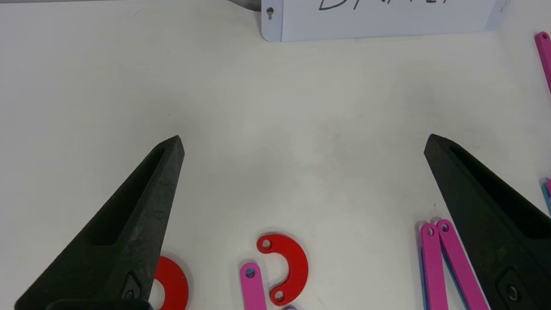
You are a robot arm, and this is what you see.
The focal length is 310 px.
Need to know if pixel (25, 96) is further from the camera than pixel (256, 2).
Options: No | Yes
No
Distance to pixel (466, 58) exceeds distance to pixel (117, 79) by how much?
Options: 0.08 m | 0.05 m
0.08 m
Identify whichever of pixel (183, 51) and pixel (44, 137) lies farther from the camera.
Options: pixel (44, 137) | pixel (183, 51)
pixel (183, 51)
Measure pixel (291, 11) to pixel (256, 2), straight line.
Options: 0.07 m | 0.33 m | 0.70 m | 0.15 m
0.07 m
Let me know the depth of pixel (291, 11).
Options: 0.36 m | 0.19 m
0.36 m
Judging from the image, how far is pixel (117, 79) from pixel (25, 96)?
Options: 0.18 m | 0.09 m | 0.02 m | 0.05 m
0.09 m
